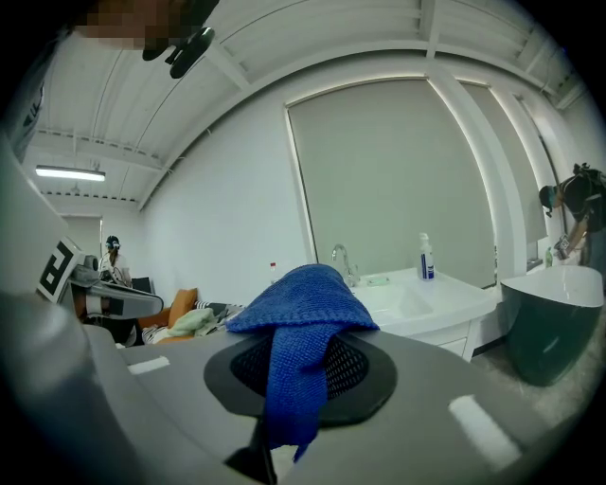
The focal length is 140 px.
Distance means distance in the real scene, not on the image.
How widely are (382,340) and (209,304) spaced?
1.628 m

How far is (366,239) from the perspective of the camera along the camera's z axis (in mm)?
965

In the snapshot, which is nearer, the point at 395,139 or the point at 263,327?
the point at 263,327

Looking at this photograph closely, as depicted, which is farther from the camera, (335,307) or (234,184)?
(234,184)

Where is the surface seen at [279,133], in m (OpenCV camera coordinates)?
(-0.200, -0.937, 1.011)

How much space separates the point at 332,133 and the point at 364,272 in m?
1.155

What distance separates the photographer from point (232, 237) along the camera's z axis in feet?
3.817

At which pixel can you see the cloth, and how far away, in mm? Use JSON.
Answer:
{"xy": [296, 332], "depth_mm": 71}

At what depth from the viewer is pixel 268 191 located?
1.037 meters

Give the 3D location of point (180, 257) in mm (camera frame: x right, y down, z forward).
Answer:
(-1616, 163, 1529)

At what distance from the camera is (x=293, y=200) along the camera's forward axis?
0.969m

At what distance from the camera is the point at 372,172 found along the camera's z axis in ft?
3.037

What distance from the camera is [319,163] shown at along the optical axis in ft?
3.480

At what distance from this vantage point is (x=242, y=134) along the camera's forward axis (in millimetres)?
1149

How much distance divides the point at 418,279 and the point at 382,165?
82.1 cm

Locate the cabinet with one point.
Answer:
(453, 339)

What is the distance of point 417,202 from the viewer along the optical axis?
32.56 inches

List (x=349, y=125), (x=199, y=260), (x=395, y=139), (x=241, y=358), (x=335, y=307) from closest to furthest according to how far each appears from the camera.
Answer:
(x=241, y=358)
(x=335, y=307)
(x=395, y=139)
(x=349, y=125)
(x=199, y=260)

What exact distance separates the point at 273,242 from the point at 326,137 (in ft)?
3.210
